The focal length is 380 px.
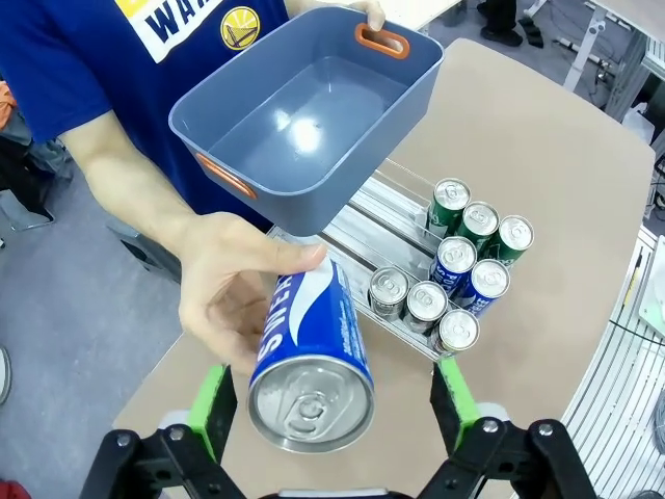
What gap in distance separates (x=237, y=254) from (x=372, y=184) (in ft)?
1.56

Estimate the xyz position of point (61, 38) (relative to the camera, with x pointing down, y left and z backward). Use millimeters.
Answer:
(-238, 305, -288)

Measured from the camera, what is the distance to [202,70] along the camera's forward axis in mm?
431

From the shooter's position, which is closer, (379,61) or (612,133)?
(379,61)

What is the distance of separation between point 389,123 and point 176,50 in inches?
10.81

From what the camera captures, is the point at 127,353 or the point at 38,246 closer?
the point at 127,353

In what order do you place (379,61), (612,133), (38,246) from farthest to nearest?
(38,246), (612,133), (379,61)

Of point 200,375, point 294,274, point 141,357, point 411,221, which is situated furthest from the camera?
point 141,357

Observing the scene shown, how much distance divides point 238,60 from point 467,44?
69.7 cm

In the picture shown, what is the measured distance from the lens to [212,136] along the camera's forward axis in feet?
1.38

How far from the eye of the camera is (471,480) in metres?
0.08

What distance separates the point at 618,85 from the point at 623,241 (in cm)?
179.1

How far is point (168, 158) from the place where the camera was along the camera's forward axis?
0.50m

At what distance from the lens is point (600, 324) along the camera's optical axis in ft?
1.75

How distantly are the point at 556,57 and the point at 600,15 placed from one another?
44.96 inches

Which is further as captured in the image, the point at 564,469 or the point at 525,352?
the point at 525,352

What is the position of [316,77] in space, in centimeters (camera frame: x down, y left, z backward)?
(-24.2, 2.5, -48.1)

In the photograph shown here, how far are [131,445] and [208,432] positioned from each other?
25 millimetres

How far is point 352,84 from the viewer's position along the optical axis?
475 mm

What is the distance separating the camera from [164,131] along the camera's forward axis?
45.6cm

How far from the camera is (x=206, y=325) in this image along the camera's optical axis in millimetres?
232

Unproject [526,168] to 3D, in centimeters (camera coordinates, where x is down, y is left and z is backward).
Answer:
(-16.4, -37.9, -66.1)

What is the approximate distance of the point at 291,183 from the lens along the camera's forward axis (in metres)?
0.42
